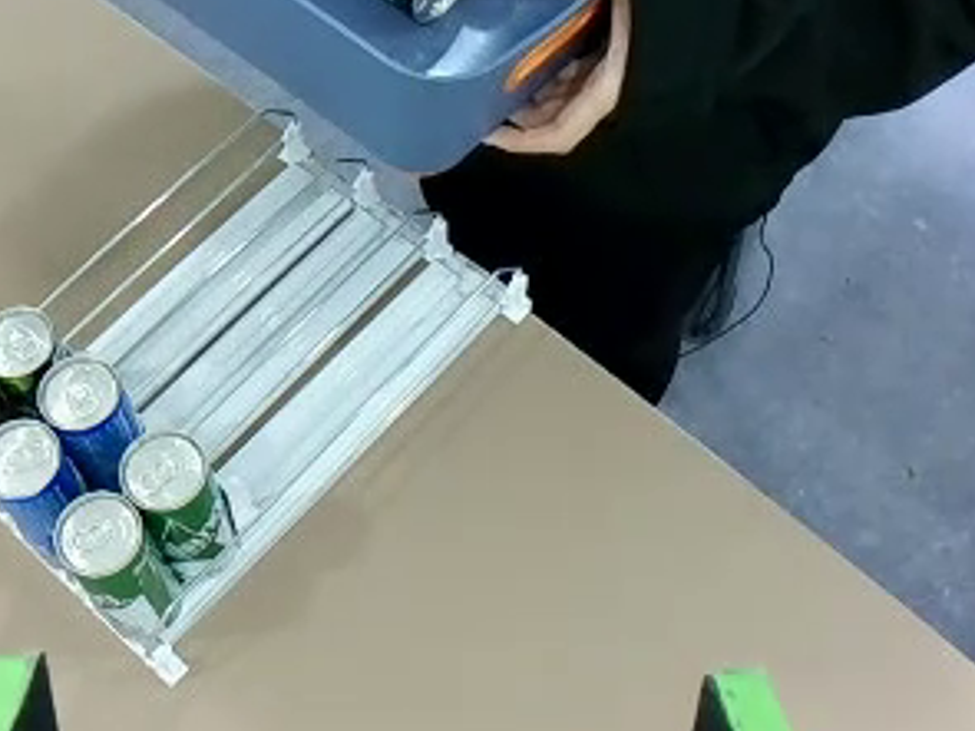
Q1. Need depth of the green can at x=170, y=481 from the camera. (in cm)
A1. 67.6 cm

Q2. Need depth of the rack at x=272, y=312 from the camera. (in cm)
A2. 88.5 cm

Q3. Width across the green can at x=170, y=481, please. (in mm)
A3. 48 mm

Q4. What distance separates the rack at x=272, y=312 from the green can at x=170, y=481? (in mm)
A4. 239 mm

